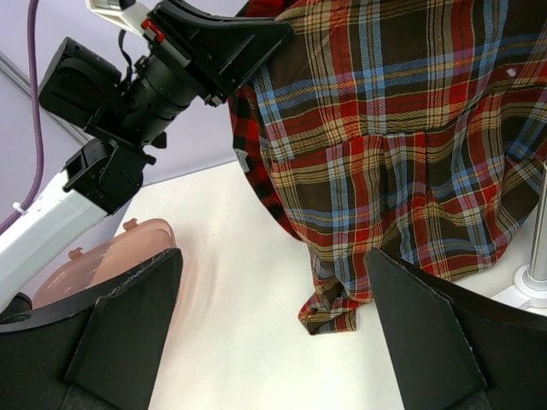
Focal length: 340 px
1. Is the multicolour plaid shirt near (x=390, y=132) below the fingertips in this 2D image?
no
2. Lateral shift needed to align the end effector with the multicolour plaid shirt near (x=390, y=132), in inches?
right by 5.5in
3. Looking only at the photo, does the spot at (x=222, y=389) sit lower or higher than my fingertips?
lower
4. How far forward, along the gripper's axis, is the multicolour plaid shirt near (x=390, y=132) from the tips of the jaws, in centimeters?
24.7cm
